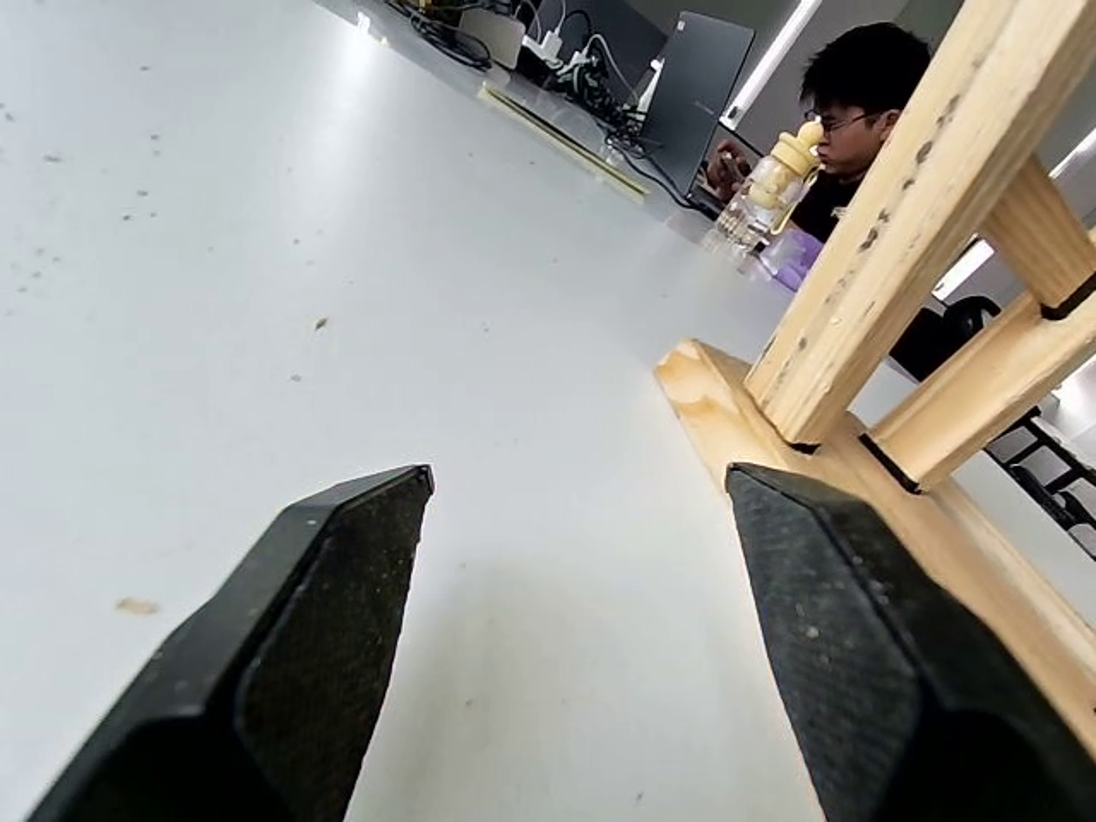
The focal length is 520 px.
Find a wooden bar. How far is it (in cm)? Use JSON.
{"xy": [1011, 60], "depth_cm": 14.9}
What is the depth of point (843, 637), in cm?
6.1
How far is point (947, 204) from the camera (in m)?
0.164
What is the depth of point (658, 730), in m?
0.105
